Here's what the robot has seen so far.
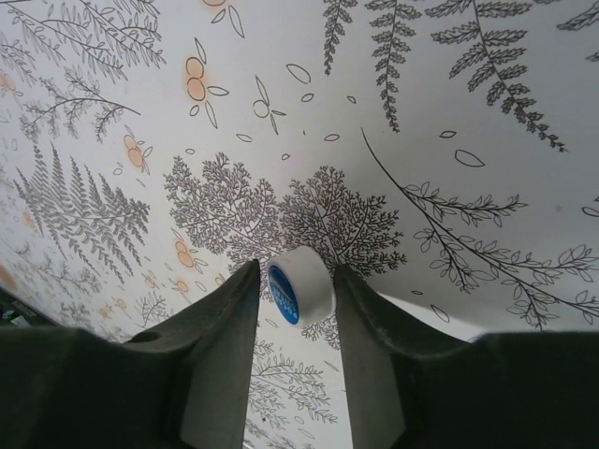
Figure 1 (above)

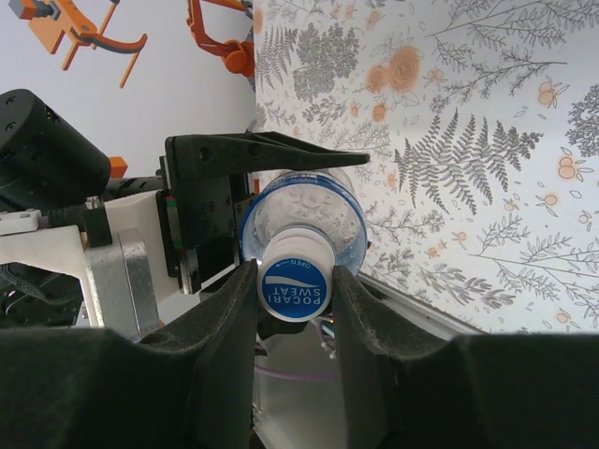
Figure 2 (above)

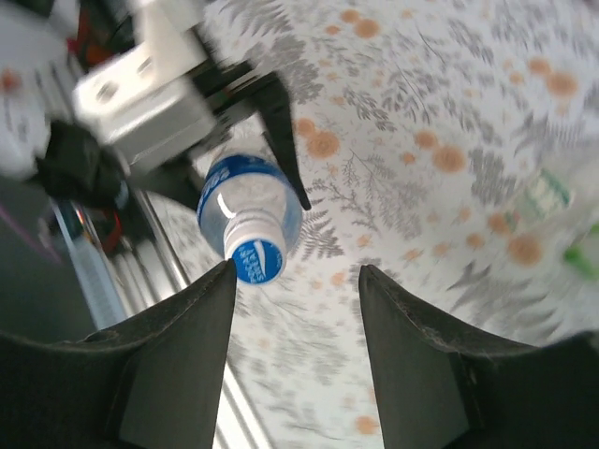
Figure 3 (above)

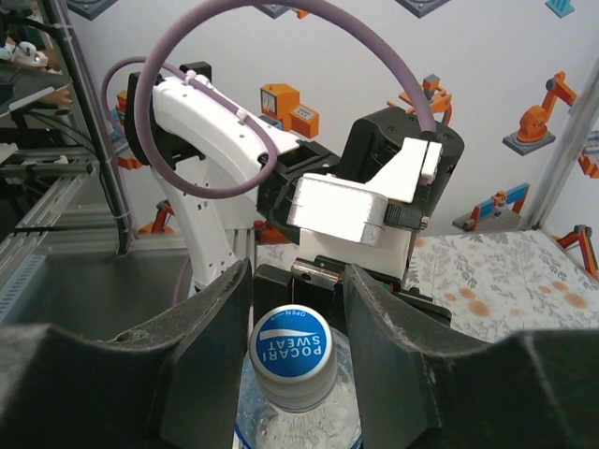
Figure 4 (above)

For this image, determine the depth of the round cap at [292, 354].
approximately 122 millimeters
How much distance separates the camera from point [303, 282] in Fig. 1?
approximately 138 millimeters
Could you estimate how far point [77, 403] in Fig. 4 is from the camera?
approximately 38 millimeters
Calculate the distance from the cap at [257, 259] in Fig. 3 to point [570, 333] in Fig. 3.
approximately 407 millimeters
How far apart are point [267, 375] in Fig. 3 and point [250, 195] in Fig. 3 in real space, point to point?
approximately 299 millimeters
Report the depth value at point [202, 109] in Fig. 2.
approximately 716 millimeters
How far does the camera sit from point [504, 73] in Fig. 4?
approximately 739 millimeters
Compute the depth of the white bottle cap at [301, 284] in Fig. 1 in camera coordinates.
approximately 138 millimeters
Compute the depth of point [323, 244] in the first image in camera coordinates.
approximately 148 millimeters
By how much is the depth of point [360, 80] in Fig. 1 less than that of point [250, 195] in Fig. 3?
97 millimeters
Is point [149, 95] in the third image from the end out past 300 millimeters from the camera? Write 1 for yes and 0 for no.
1
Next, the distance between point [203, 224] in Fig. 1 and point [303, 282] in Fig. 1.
approximately 69 millimeters
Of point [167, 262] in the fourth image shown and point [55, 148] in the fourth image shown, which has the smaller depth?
point [167, 262] in the fourth image shown
